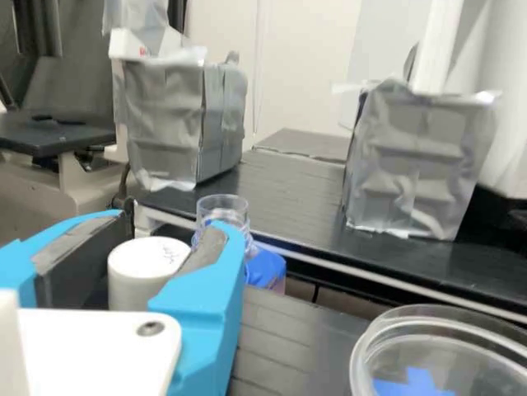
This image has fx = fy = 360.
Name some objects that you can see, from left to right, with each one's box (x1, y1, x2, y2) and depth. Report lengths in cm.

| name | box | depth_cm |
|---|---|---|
| gray tape-covered box | [110, 28, 247, 190] | 33.9 |
| blue object | [245, 248, 287, 289] | 24.5 |
| gray tape-covered box | [343, 79, 496, 240] | 27.9 |
| clear round plastic container | [349, 305, 527, 396] | 16.4 |

